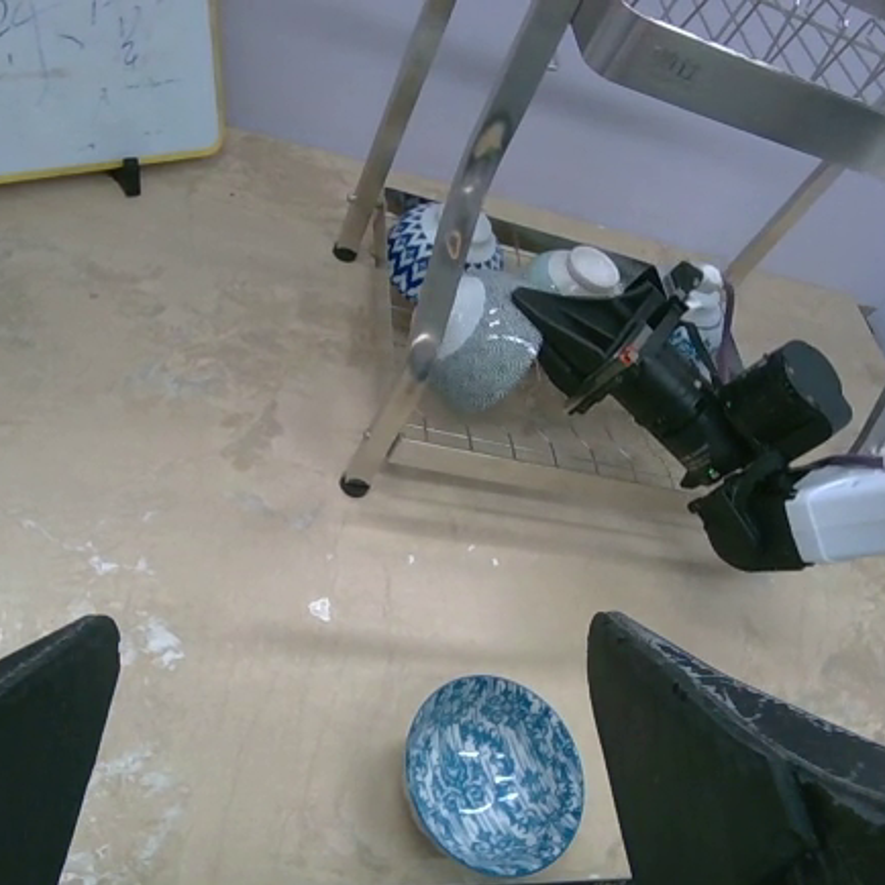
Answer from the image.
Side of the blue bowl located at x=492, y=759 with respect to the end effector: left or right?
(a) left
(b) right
b
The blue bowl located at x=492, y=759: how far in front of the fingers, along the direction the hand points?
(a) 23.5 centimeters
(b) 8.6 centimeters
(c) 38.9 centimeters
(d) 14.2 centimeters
d
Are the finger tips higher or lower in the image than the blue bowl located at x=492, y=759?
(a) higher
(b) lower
a
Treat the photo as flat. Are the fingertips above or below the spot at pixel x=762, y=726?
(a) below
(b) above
b
